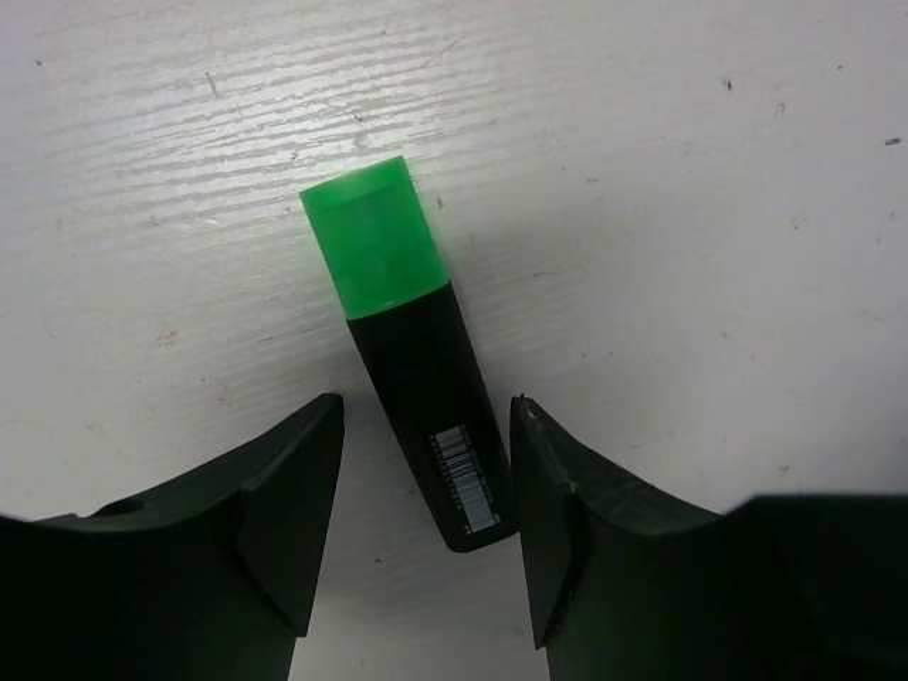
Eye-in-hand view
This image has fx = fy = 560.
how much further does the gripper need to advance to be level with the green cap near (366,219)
approximately 2.1cm
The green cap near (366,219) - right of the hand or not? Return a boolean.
false
